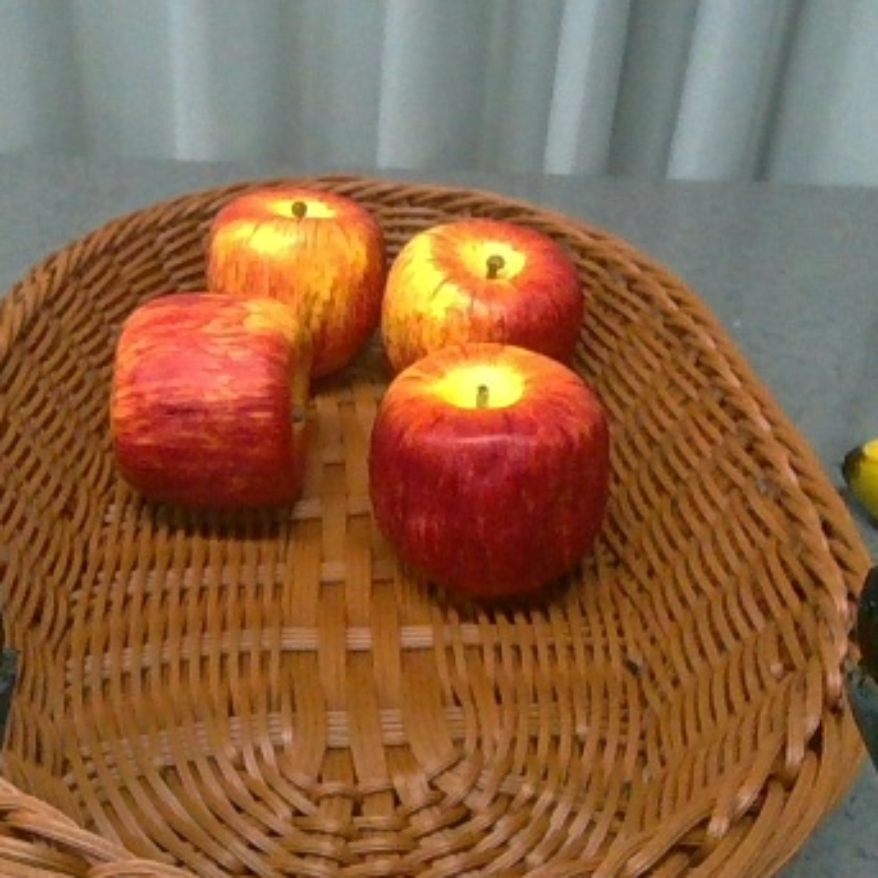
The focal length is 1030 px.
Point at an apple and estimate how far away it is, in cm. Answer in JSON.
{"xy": [487, 472], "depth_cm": 26.0}
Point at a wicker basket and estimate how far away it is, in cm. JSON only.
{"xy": [277, 758], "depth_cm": 25.0}
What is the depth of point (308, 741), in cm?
25.5
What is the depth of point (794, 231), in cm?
59.1
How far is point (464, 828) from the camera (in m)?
0.23
